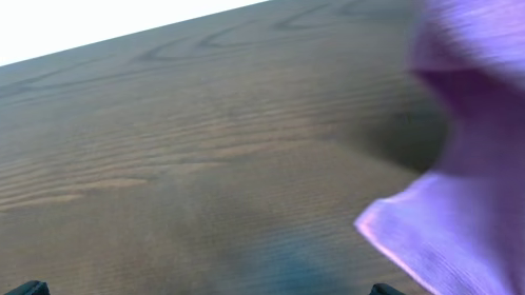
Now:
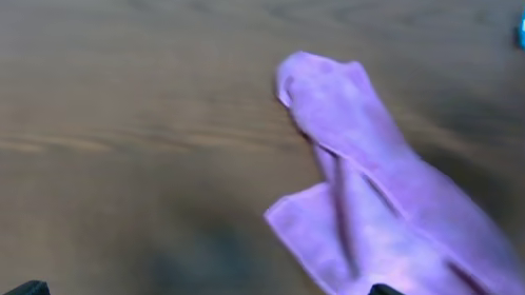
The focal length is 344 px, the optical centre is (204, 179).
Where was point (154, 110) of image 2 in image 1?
[178, 137]
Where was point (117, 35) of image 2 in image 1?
[134, 85]
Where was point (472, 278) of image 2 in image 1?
out of view
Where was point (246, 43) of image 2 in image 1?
[256, 59]
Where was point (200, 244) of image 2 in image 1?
[250, 252]
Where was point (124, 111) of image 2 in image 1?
[150, 145]
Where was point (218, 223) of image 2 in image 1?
[265, 226]
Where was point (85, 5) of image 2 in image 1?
[104, 71]
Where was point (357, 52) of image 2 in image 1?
[373, 34]
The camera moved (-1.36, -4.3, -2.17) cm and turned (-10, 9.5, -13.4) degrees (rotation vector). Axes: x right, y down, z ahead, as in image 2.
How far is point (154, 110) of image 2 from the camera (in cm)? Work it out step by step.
In image 1: (178, 137)
Lens distortion: small
Corrected for the turn = (178, 137) rotated by (10, -9.5, 13.4) degrees = (136, 60)
Disparity in y = 60 - 110 = -50 px
Pixels from centre = 60 - 179 = -119 px
Depth = (focal length × move down - pixels from centre × move ahead) / disparity = (344 × (-4.3) - (-119) × (-2.17)) / (-50) = (-1479.2 - 258.23) / (-50) = -1737.43 / (-50) = 34.7 cm
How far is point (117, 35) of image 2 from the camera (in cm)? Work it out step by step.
In image 1: (134, 85)
Lens distortion: small
Corrected for the turn = (134, 85) rotated by (10, -9.5, 13.4) degrees = (100, -12)
Disparity in y = -12 - 35 = -47 px
Pixels from centre = -12 - 179 = -191 px
Depth = (focal length × move down - pixels from centre × move ahead) / disparity = (344 × (-4.3) - (-191) × (-2.17)) / (-47) = (-1479.2 - 414.47) / (-47) = -1893.67 / (-47) = 40.3 cm
